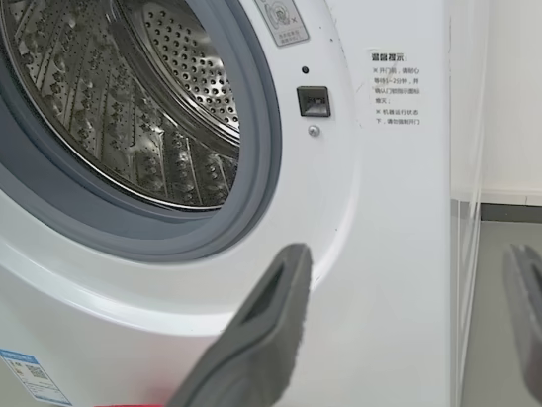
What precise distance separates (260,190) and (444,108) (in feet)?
0.576

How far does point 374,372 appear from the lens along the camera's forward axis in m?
0.467

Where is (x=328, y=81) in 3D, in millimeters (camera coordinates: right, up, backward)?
(40, 85, -344)

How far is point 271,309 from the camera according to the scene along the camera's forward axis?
3.59 inches

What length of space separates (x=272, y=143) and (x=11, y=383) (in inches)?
28.57

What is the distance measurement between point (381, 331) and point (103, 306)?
32.0 centimetres

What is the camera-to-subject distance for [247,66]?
363 millimetres

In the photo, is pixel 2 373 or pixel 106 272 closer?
pixel 106 272

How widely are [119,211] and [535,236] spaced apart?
75.1 centimetres

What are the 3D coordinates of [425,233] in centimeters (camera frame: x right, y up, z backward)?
(11.4, -2.1, -35.4)

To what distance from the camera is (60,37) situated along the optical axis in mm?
699

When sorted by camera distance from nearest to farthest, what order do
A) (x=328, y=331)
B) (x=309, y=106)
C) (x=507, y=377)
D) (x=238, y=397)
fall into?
(x=238, y=397) < (x=309, y=106) < (x=328, y=331) < (x=507, y=377)

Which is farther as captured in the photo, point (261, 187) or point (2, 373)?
point (2, 373)

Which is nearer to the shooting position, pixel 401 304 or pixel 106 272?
pixel 401 304

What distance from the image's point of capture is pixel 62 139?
62.3 centimetres

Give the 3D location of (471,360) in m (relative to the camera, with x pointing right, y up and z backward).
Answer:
(0.299, -0.241, -0.689)

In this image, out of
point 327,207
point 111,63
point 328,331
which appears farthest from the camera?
point 111,63

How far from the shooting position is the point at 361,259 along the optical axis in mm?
393

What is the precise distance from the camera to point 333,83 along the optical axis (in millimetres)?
342

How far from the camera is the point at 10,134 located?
0.569 meters

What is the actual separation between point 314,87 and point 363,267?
5.84 inches

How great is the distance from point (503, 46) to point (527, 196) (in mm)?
307

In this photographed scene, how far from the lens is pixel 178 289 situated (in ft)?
1.775
